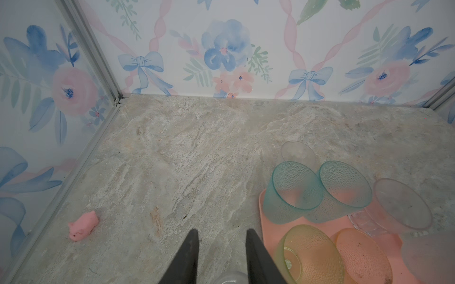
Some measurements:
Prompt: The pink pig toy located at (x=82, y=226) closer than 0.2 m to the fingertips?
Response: no

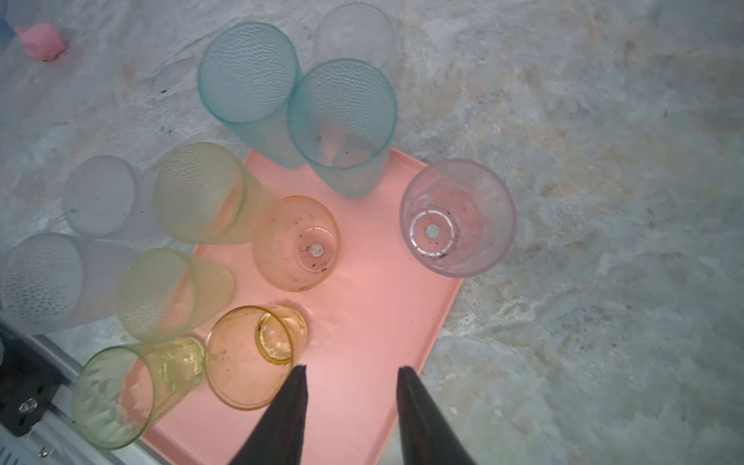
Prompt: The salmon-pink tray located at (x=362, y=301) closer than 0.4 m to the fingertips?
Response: yes

